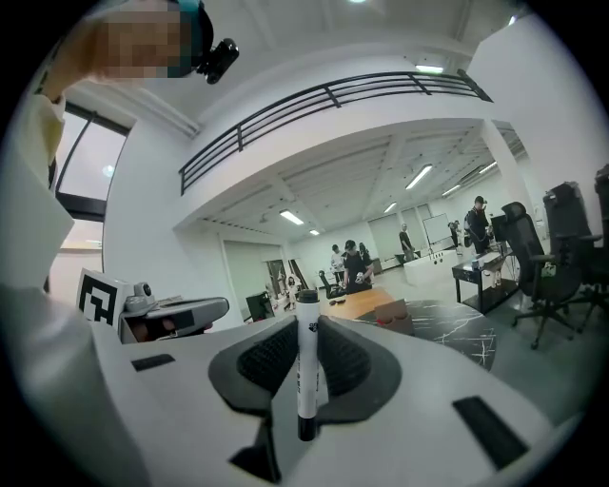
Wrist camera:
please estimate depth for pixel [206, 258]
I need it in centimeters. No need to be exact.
277 centimeters
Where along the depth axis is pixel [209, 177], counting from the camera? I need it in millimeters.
1869 millimeters
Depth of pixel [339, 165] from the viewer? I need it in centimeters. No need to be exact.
233 centimeters
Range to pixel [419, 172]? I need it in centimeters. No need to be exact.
250 centimeters
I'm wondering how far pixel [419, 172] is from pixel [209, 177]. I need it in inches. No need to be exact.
160 inches
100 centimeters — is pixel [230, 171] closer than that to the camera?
no
